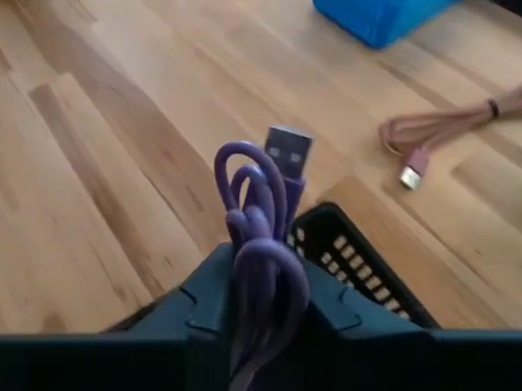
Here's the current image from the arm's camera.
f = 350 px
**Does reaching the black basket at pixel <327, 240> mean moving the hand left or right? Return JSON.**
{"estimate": "right"}

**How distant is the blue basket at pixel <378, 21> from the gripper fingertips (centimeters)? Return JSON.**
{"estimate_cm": 28}

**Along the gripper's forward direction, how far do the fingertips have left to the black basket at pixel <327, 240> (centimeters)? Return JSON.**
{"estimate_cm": 9}

